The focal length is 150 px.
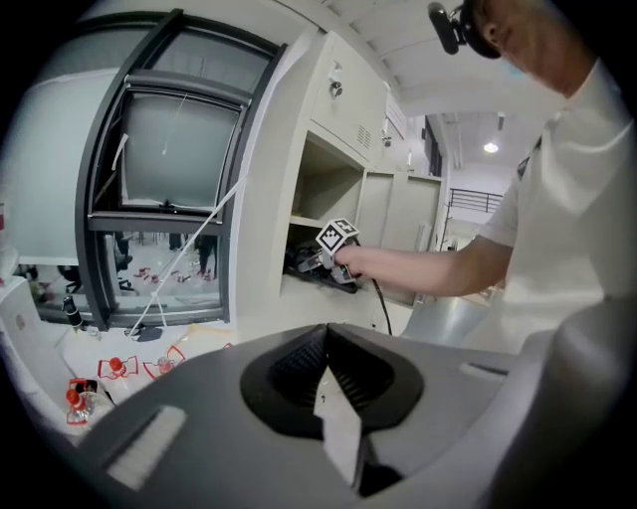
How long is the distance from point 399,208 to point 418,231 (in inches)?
3.61

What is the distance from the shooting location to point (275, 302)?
361 mm

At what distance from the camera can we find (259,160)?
466mm

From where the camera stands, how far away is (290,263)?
1.614 ft

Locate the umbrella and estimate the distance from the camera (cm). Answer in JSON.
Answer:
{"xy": [297, 255], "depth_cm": 47.0}

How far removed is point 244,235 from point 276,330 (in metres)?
0.366

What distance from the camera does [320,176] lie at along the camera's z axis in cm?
65.7

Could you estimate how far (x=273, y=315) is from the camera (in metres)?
0.365

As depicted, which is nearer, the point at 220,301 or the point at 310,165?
the point at 310,165

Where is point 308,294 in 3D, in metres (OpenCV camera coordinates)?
(-0.038, 0.121, 0.429)

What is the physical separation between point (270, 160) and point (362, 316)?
760mm

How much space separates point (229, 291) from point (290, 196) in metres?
0.881

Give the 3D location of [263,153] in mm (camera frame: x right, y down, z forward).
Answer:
(-197, -342, 440)

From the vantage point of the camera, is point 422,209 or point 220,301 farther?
point 220,301

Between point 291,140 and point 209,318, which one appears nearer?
point 291,140

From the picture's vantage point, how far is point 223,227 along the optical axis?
2.587ft

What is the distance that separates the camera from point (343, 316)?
0.589m

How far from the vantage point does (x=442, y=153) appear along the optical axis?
3.919 meters
